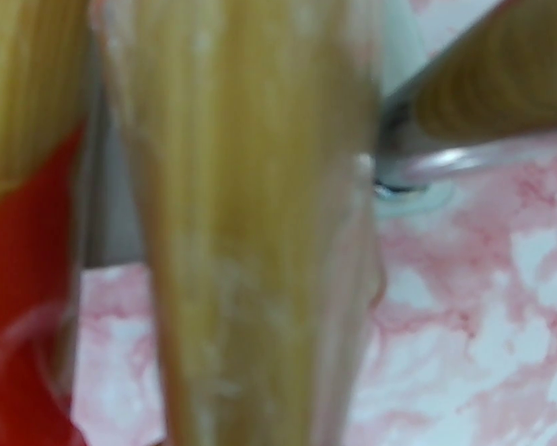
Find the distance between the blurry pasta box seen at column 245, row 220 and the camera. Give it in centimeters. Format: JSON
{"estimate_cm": 4.7}
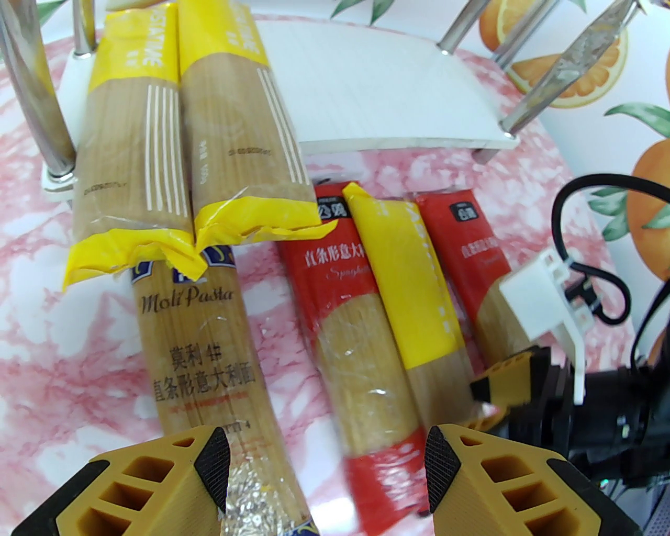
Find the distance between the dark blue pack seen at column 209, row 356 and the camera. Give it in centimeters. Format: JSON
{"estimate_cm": 21.2}
